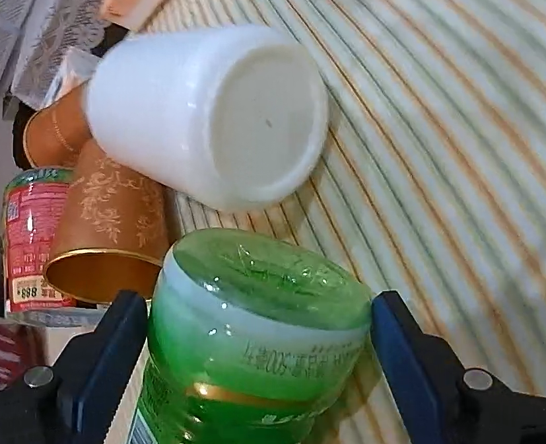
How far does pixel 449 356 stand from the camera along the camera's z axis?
85 millimetres

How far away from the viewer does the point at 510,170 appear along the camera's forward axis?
11.4 cm

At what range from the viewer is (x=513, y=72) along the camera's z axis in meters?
0.115

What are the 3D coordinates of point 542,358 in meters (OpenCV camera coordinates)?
(0.081, 0.043, 0.098)

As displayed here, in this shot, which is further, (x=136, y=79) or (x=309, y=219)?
(x=309, y=219)

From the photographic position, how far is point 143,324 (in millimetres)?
110

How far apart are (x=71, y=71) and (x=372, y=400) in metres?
0.364

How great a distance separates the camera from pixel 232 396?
96mm

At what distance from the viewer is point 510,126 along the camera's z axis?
0.379 ft

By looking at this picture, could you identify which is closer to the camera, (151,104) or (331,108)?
(151,104)

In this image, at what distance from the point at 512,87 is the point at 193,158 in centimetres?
11.0

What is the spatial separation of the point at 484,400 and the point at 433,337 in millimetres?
25

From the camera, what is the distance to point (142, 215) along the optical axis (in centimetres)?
20.3

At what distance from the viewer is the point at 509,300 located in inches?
4.28

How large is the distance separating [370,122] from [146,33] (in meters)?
0.263

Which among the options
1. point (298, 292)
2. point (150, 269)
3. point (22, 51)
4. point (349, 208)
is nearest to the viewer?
point (298, 292)

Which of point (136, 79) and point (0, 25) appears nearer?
point (136, 79)

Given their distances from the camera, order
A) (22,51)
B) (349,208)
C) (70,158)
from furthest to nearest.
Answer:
(22,51), (70,158), (349,208)

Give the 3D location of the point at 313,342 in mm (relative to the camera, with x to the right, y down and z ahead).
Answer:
(10, 30, 97)

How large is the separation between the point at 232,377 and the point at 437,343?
50 millimetres

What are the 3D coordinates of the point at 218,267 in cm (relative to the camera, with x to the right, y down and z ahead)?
(-1.5, 1.2, 10.8)

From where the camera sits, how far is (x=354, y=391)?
0.140 m

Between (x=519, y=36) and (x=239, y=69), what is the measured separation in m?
0.100
